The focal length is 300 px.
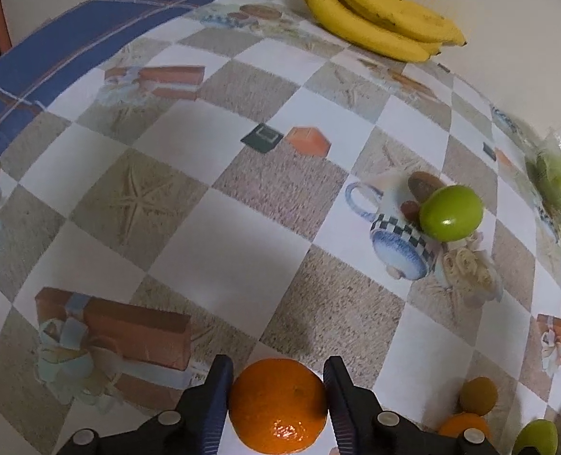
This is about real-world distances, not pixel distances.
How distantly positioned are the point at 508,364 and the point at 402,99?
250 mm

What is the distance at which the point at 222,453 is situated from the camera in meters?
0.105

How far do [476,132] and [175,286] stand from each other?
33.3 centimetres

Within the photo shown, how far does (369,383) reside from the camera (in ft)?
0.440

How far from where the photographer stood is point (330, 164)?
192 mm

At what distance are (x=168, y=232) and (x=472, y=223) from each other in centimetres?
18.6

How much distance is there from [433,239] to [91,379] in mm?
224

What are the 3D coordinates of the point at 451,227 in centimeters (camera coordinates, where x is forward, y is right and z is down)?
(16.2, 10.6, -0.4)

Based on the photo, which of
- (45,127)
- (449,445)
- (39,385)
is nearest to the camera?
(449,445)

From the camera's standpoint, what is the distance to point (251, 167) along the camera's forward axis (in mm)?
179

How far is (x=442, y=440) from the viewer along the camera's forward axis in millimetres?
58

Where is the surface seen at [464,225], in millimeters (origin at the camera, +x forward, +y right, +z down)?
(163, 118, -7)

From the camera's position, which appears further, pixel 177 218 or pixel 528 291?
pixel 528 291

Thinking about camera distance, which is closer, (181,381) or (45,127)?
(181,381)

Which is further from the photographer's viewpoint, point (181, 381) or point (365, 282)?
point (365, 282)

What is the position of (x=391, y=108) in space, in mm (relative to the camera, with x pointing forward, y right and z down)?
(239, 98, -112)

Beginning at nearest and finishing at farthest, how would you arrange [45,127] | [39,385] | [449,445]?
[449,445] < [39,385] < [45,127]

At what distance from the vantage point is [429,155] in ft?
0.728

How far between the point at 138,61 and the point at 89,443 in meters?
0.281

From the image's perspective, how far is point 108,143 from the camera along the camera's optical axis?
17.1 cm

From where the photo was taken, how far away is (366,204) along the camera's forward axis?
184 millimetres

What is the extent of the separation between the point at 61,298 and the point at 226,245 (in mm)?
97

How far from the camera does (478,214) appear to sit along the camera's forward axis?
0.167 m
